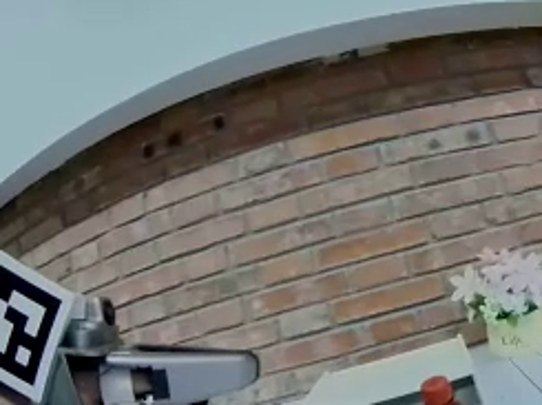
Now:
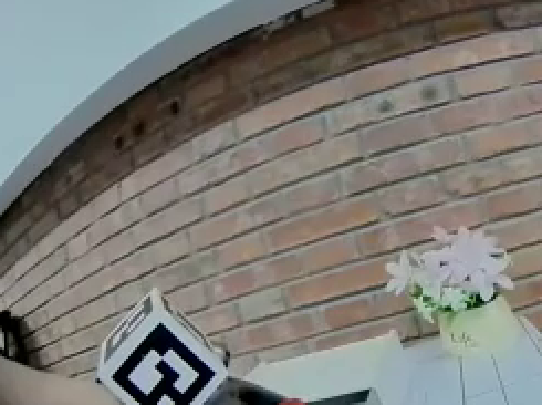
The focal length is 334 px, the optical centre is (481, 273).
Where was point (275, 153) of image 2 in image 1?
[328, 177]
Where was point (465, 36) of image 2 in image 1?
[501, 90]
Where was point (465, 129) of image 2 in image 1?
[502, 168]
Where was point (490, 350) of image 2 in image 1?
[539, 353]
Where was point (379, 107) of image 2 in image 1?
[428, 144]
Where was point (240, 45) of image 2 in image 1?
[294, 72]
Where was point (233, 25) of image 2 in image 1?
[287, 55]
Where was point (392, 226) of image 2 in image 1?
[439, 248]
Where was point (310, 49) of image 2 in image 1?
[366, 86]
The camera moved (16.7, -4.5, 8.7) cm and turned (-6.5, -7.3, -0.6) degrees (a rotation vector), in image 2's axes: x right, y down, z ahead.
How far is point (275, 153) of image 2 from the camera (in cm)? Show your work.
Match in image 1: (328, 177)
Lens distortion: too large to triangulate
Depth ~ 56.9 cm
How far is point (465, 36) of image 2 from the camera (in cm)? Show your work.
Match in image 1: (501, 90)
Lens distortion: too large to triangulate
Depth ~ 55.8 cm
